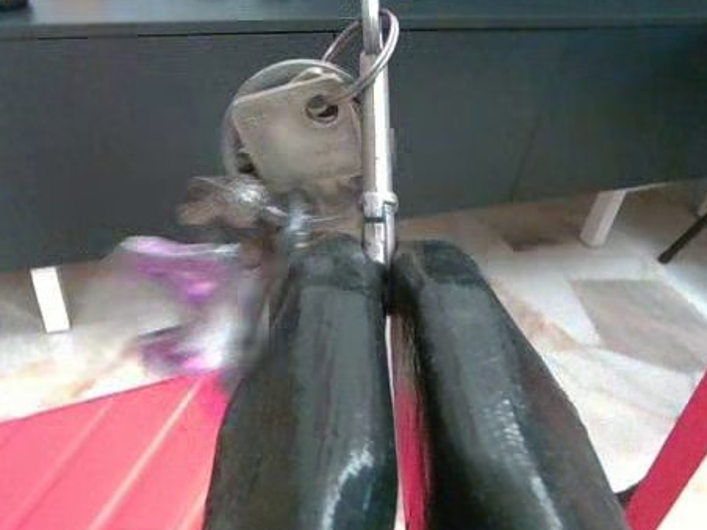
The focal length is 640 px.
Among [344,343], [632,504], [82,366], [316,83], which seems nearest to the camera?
[344,343]

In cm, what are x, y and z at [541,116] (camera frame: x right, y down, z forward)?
(29.9, -23.6, 100.5)

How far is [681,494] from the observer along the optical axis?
33.3 cm

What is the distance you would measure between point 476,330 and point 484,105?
0.93 metres

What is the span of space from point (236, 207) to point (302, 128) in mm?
22

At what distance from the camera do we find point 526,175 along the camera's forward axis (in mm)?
1085

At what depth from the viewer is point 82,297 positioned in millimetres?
1115

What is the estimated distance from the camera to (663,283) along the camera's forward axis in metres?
1.35

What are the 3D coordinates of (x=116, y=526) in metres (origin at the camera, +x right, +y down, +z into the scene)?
(-0.144, 0.158, 0.384)

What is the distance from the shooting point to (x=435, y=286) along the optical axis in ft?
0.25

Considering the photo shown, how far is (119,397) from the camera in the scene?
1.506 ft

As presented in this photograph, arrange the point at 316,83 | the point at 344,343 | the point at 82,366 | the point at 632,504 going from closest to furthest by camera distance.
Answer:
the point at 344,343 → the point at 316,83 → the point at 632,504 → the point at 82,366

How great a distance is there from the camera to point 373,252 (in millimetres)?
105

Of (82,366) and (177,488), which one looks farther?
(82,366)

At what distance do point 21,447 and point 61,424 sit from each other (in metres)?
0.03

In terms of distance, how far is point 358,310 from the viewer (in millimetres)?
70

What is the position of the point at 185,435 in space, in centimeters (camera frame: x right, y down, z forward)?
(-11.7, 11.8, 44.0)

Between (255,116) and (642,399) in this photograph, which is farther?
(642,399)

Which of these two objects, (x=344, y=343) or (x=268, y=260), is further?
(x=268, y=260)

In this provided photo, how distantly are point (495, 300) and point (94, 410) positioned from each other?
17.13 inches

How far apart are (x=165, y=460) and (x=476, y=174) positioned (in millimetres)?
750

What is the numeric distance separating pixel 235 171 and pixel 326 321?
7.4 centimetres

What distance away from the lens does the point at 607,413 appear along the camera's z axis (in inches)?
41.92
